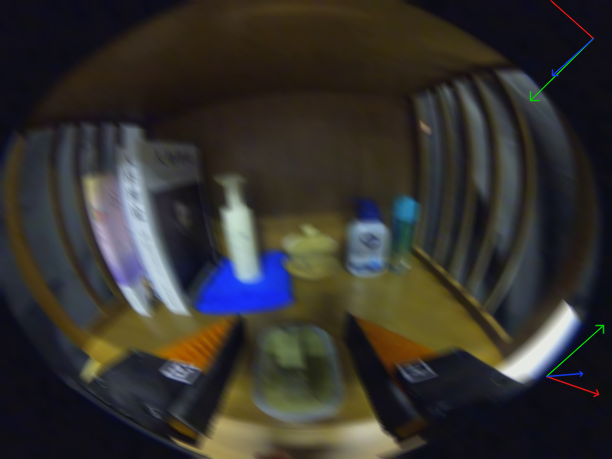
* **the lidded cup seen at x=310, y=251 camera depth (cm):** 28.9
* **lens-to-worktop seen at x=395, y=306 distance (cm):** 23.5
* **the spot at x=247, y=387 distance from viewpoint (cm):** 13.0
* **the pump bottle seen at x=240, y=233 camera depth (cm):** 26.9
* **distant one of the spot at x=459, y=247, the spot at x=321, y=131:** spot at x=321, y=131
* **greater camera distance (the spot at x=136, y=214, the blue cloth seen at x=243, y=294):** blue cloth seen at x=243, y=294
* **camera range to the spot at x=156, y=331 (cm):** 18.7
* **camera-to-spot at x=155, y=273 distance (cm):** 20.3
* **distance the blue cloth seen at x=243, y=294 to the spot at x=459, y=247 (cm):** 29.8
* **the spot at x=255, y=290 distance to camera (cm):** 25.4
